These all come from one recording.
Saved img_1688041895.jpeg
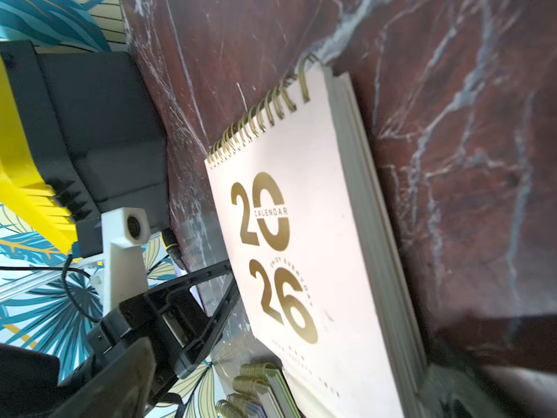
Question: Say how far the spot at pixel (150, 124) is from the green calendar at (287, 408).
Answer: ~32.9 cm

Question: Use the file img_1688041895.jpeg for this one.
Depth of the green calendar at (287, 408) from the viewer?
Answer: Depth: 25.8 cm.

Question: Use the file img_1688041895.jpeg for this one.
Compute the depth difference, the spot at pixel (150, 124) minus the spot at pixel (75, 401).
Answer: About 27.7 cm further away.

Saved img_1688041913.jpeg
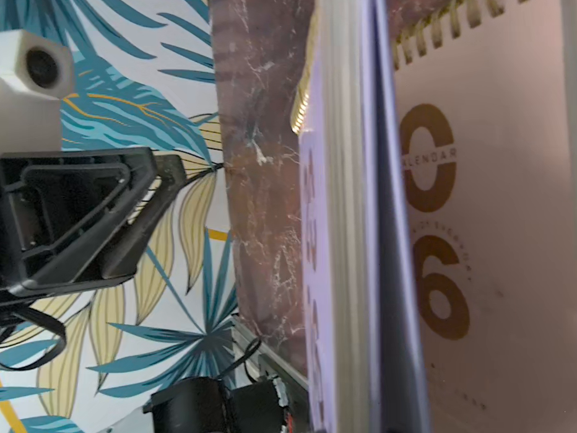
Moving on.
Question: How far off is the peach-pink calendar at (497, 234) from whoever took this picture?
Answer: Around 11.7 cm.

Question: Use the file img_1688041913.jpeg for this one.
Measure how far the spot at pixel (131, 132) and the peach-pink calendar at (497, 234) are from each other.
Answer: Around 75.8 cm.

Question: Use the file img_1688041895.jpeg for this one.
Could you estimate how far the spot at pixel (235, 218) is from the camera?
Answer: It's 18.0 cm away.

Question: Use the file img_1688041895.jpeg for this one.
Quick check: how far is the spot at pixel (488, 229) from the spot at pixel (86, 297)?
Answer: I'd say 109.0 cm.

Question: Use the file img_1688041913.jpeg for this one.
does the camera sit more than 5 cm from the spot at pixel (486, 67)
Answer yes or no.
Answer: Yes

